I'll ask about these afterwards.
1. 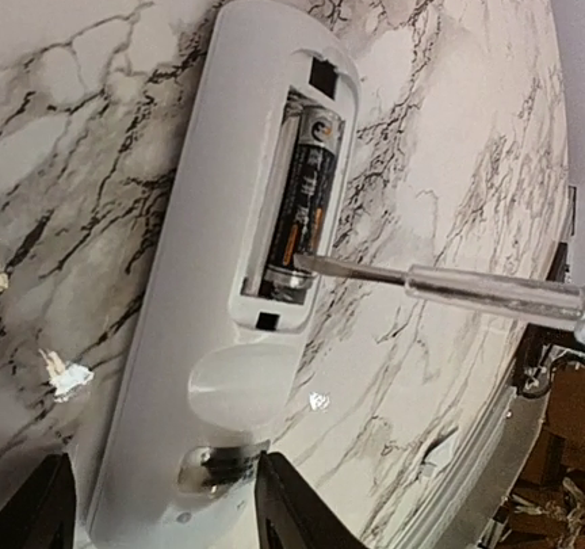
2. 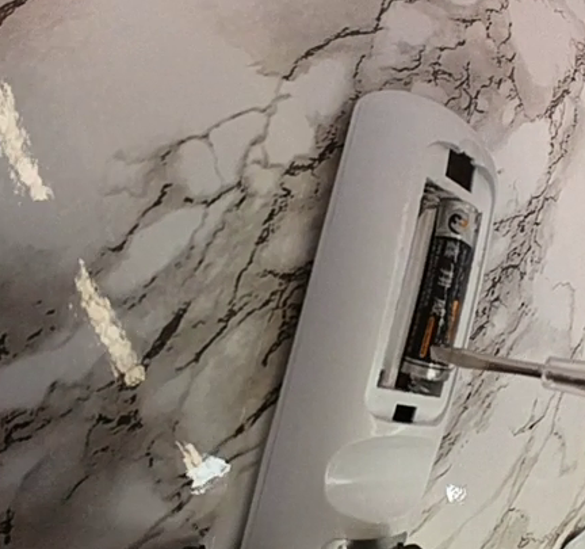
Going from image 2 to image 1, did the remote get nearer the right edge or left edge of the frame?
left edge
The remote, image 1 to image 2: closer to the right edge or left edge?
right edge
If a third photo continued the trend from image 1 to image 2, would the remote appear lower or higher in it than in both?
lower
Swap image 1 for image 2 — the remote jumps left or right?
right
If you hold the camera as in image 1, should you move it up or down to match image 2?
up
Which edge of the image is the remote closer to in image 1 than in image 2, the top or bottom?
top
